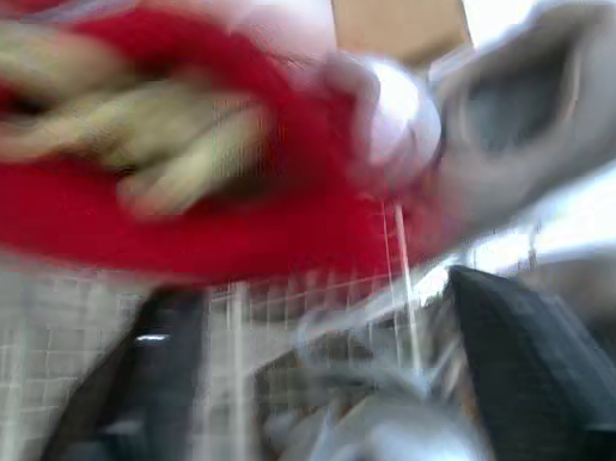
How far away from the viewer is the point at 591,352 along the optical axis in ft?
0.224

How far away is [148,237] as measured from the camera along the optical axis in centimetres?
7.8

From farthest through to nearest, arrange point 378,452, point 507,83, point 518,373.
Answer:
point 507,83
point 378,452
point 518,373

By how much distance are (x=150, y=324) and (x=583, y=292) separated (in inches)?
6.36

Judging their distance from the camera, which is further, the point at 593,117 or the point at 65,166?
the point at 593,117

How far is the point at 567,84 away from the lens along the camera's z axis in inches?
7.40

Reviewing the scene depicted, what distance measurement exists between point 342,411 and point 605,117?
0.161 m

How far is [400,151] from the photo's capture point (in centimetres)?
17.6

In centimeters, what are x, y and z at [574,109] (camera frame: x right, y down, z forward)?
(10.5, -4.8, 18.9)

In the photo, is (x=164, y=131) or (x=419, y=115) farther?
(x=419, y=115)

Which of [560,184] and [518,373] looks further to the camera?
[560,184]

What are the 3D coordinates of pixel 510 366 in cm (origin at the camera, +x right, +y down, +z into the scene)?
(3.2, 2.2, 7.6)

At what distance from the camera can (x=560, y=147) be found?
7.81 inches

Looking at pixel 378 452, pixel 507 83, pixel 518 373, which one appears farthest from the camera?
pixel 507 83

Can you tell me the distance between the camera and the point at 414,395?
0.202 meters

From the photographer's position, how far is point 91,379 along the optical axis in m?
0.068

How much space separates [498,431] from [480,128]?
0.568 ft

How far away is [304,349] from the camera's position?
9.91 inches

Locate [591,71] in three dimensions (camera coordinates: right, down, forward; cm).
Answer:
(10.9, -6.1, 18.3)

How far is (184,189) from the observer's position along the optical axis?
0.260 feet

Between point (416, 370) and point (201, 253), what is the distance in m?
0.154

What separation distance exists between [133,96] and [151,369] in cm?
4.9
